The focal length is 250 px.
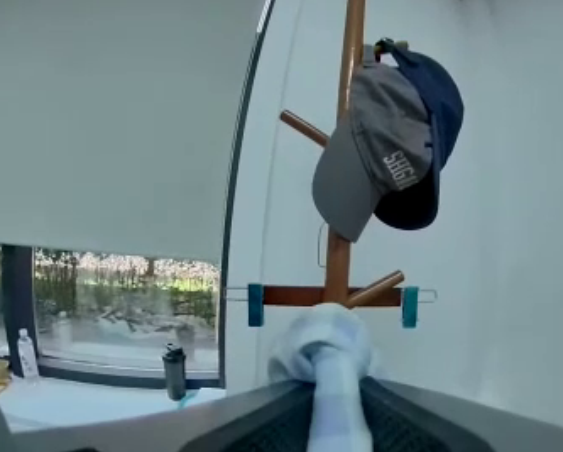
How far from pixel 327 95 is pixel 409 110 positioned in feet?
2.031

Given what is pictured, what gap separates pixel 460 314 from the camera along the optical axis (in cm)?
84.6

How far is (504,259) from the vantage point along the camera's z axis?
2.528ft

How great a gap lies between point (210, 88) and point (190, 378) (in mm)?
1124

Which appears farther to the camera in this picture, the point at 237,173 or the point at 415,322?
the point at 237,173

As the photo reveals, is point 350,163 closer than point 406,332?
Yes

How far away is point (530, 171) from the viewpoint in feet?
2.291

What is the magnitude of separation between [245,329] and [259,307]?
0.420 m

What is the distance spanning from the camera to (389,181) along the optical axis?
288 millimetres

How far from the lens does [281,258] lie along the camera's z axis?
75.6cm

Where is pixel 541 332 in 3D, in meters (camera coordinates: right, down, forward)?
(0.911, 0.367, 0.557)

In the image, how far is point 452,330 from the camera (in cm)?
83.7

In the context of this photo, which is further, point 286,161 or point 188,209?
point 188,209

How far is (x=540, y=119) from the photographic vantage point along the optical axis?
0.657 m

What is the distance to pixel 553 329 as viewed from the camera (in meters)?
0.516

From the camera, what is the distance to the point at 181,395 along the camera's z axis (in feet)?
2.850

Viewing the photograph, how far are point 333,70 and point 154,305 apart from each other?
3.691ft

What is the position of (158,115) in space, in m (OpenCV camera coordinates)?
(-0.458, -0.399, 0.910)

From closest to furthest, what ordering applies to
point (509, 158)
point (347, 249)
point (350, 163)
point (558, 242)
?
point (350, 163) < point (347, 249) < point (558, 242) < point (509, 158)

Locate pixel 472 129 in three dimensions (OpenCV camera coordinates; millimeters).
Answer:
(832, -471, 926)

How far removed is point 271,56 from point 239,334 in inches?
34.33

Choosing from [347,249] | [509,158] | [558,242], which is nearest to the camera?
[347,249]

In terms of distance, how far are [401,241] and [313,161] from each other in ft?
1.345
